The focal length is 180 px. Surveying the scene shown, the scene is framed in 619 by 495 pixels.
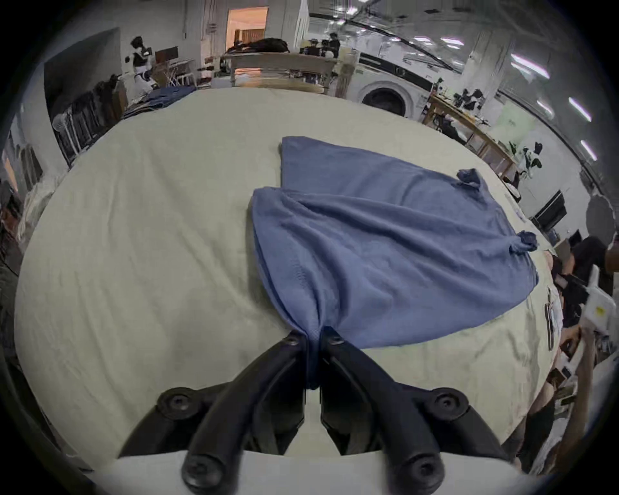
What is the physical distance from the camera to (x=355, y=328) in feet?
0.491

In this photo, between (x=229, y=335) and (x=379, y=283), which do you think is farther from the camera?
(x=379, y=283)

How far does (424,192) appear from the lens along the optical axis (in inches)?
10.21

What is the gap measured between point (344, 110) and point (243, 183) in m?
0.480

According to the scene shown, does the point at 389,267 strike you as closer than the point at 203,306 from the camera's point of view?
No

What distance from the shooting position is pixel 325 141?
1.005 ft

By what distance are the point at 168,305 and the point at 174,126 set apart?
0.416 m

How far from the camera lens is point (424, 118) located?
1.067m

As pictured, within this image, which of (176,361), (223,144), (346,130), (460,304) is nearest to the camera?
(176,361)

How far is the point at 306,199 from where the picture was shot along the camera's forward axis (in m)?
0.204

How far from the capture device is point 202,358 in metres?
0.115

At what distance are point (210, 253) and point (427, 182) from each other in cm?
35.6

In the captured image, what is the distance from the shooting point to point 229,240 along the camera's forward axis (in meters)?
0.171

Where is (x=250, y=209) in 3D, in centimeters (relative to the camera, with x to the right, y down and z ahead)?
(-6.4, -4.2, 19.1)

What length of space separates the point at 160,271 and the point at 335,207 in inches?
7.72

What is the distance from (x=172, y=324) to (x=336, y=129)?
0.438 meters

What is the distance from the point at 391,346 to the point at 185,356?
7.31 inches

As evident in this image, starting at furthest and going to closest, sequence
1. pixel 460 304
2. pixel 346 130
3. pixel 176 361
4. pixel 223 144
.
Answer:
pixel 346 130 > pixel 223 144 > pixel 460 304 > pixel 176 361

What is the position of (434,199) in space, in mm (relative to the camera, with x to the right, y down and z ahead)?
(209, -82, 257)

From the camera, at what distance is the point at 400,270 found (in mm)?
187

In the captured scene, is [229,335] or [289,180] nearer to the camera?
[229,335]

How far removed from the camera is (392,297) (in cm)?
16.9

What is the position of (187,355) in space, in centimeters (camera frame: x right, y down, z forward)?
(-10.1, 8.9, 11.3)
